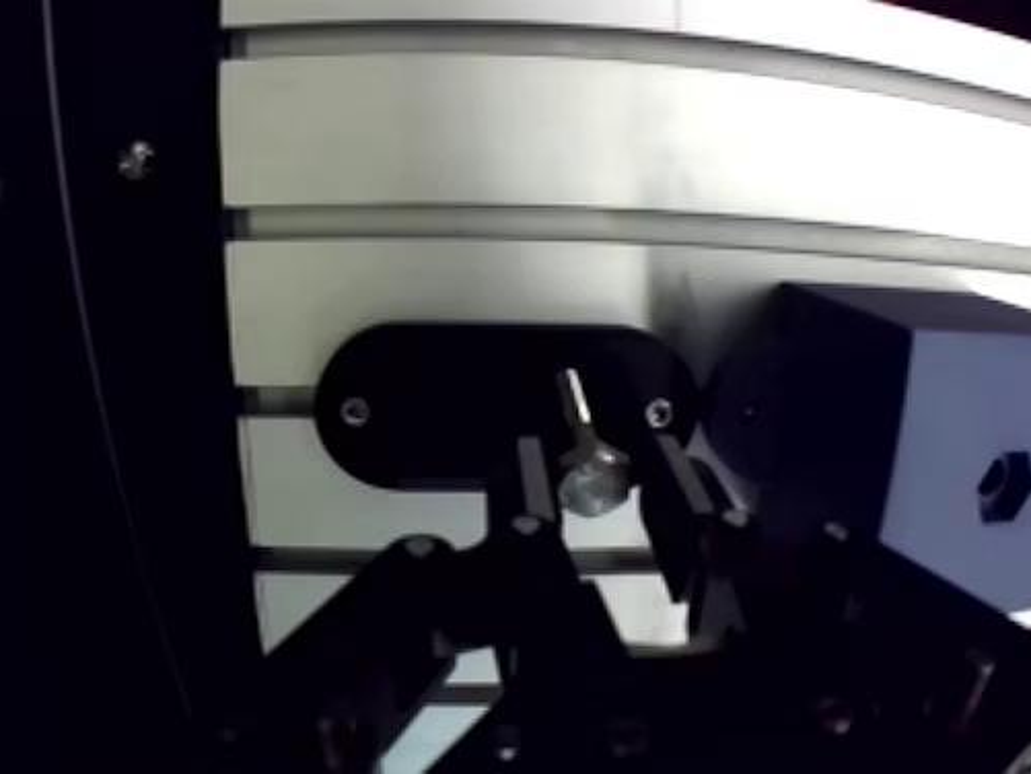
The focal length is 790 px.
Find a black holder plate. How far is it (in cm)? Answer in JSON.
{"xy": [451, 379], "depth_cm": 20.6}
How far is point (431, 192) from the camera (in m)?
0.20
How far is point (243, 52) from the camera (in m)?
0.20
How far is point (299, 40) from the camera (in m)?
0.20
